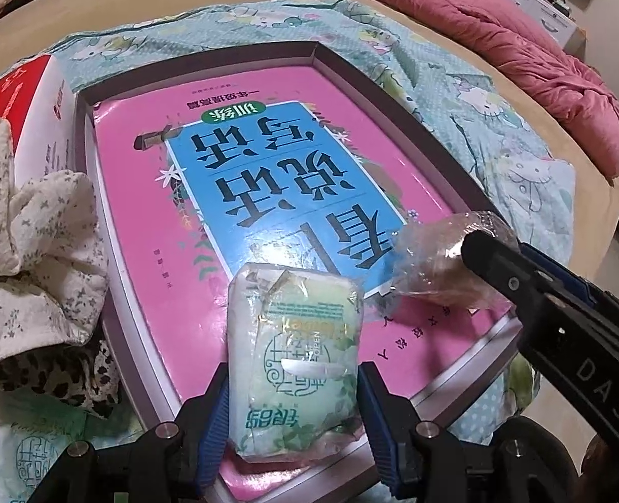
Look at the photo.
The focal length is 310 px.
### Which of the two, the surface at x=338, y=334 or the surface at x=371, y=234, is further from the camera?
The surface at x=371, y=234 is further away.

### Find the depth of the surface at x=288, y=270.
Somewhere near 11.6 cm.

### Is the surface at x=226, y=294 nearer than 10 cm to the camera or not? (yes/no)
no

### Please report the distance between the lens and the surface at x=212, y=228.
Roughly 16.2 cm.

### Tell me how far into the scene the surface at x=494, y=226 sits, measured from the camera.
14.3 cm.

### How far into the scene is the surface at x=108, y=242, counting from the camera?
It's roughly 14.4 cm from the lens.

### Let me check the distance from the surface at x=494, y=226 to the surface at x=371, y=234.
Looks like 7.2 cm.

